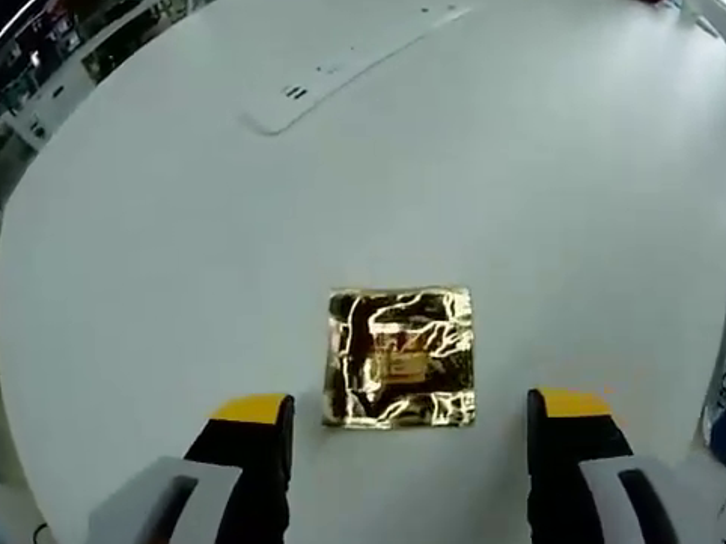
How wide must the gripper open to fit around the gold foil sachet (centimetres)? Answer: About 6.4 cm.
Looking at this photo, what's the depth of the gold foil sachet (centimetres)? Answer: About 13.1 cm.
